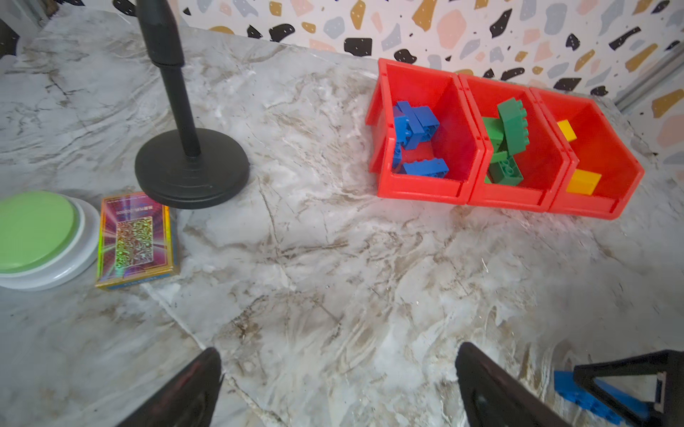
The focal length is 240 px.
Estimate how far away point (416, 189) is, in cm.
29.7
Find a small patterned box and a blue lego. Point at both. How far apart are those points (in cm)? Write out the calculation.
Small patterned box: at (139, 248), depth ≈ 22.5 cm
Blue lego: at (433, 168), depth ≈ 31.7 cm
Difference in the image plane ≈ 32.7 cm
Depth difference = 31.7 - 22.5 = 9.2 cm
Distance = √(difference in the image plane² + depth difference²) = √(32.7² + 9.2²) = 34.0 cm
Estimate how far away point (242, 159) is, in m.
0.289
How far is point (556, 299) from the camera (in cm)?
30.3
